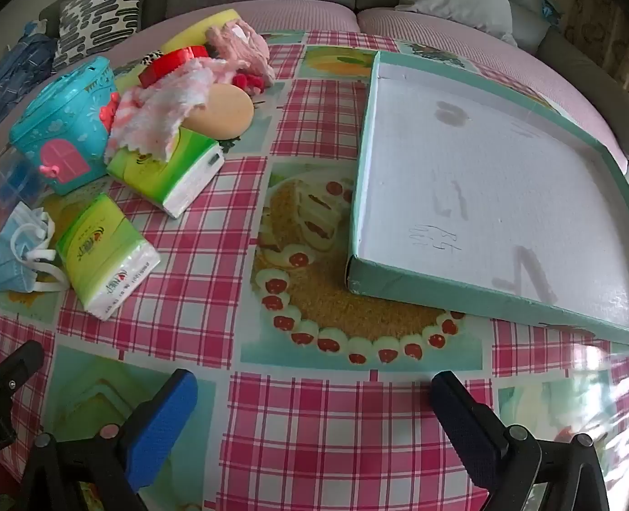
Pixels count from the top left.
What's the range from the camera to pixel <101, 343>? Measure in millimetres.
Its depth is about 98 millimetres.
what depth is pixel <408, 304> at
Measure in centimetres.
It's 11.1 centimetres away.
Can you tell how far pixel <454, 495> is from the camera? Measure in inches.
Close to 2.7 inches.
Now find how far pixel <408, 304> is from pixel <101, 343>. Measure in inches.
It comes to 5.6 inches.
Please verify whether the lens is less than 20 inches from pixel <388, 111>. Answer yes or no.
yes
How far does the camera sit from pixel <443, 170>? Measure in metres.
It's 0.149 metres away.
